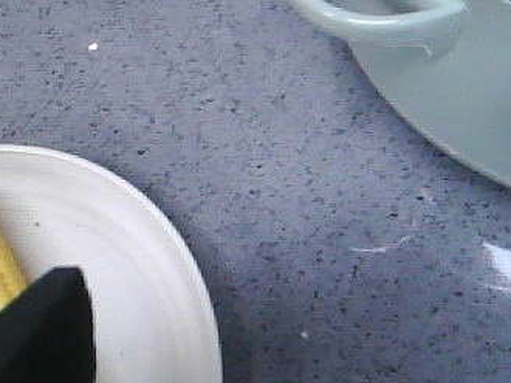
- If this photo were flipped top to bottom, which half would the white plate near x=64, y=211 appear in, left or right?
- Left
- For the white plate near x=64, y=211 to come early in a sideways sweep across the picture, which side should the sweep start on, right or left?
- Left
